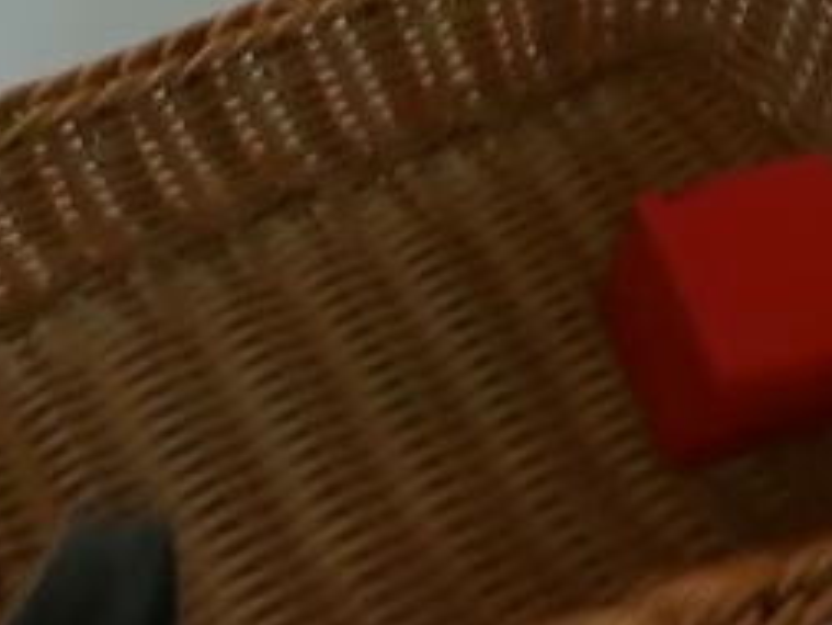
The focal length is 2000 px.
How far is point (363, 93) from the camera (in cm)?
50.5
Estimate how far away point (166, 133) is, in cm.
48.4
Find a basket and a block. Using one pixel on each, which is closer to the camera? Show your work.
Basket: at (251, 277), depth ≈ 50.1 cm
Block: at (764, 320), depth ≈ 43.8 cm
Compare the depths: 43.8 < 50.1
Answer: block
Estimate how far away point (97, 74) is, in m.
0.472
